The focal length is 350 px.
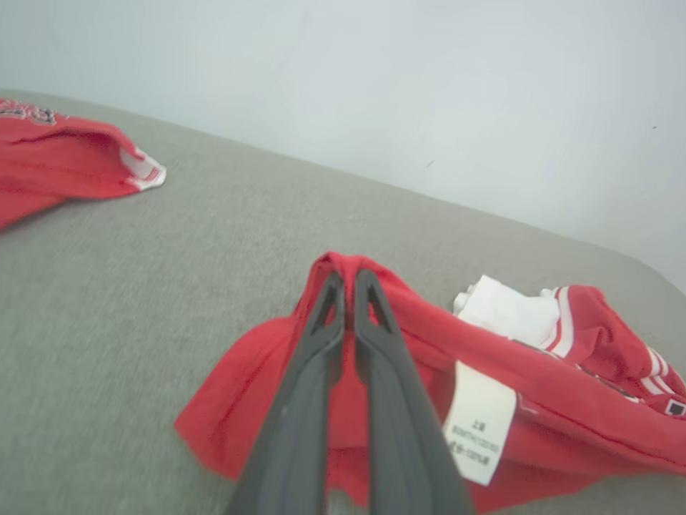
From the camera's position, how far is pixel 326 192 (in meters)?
0.376

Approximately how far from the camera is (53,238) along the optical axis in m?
0.208

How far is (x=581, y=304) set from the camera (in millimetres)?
280

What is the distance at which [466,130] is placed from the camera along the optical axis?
610mm

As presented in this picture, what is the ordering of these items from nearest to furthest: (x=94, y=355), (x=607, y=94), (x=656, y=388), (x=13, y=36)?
(x=94, y=355) < (x=656, y=388) < (x=13, y=36) < (x=607, y=94)

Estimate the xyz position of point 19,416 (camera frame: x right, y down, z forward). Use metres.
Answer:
(-0.139, 0.068, 0.137)

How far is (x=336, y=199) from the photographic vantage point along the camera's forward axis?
0.368 m

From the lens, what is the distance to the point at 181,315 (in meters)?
0.197

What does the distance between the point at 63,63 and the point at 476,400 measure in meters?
0.667

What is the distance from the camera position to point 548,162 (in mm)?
662

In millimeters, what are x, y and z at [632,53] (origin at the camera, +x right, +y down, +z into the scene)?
(486, -345, 560)

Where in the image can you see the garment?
(529, 400)

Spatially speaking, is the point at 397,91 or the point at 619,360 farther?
the point at 397,91

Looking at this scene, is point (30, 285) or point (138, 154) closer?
point (30, 285)

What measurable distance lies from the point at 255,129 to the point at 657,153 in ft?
2.590

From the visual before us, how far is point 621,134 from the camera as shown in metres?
0.643

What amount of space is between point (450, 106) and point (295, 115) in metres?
0.260

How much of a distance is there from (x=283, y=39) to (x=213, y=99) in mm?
139
